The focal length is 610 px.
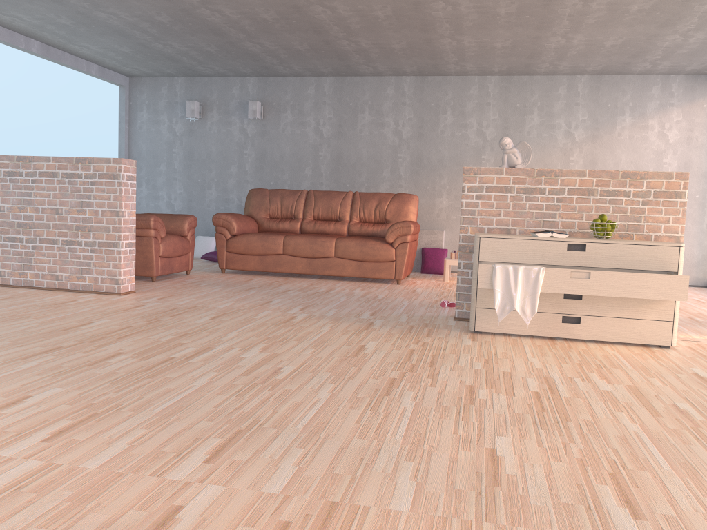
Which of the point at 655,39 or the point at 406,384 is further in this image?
the point at 655,39

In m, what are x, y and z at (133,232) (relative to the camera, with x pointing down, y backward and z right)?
(-0.26, -4.88, -1.75)

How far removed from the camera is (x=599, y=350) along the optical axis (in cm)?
343

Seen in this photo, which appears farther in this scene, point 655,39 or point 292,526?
point 655,39

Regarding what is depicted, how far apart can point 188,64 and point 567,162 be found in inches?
191

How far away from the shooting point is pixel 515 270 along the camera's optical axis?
3.47 meters

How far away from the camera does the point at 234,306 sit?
444 centimetres

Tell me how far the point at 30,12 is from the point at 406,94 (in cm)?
424

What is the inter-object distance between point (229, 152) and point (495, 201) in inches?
200

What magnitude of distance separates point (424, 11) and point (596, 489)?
15.1 feet

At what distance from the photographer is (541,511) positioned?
1506mm

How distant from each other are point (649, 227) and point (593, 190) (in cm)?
42

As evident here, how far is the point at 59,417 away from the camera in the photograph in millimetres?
2021

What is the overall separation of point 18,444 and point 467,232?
3057 mm

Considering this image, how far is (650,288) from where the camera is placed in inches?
132

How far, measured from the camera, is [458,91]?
7.66 metres

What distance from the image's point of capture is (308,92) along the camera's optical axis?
8048 mm

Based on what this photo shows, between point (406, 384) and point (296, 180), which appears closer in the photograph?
point (406, 384)

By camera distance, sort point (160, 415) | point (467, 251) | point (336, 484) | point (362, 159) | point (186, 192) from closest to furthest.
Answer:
1. point (336, 484)
2. point (160, 415)
3. point (467, 251)
4. point (362, 159)
5. point (186, 192)

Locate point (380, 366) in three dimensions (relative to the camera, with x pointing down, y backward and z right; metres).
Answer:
(0.48, -2.88, 0.13)

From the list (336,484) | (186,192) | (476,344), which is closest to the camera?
(336,484)

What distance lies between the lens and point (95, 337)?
128 inches

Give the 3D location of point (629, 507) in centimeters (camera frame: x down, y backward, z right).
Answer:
(61, -155, 70)
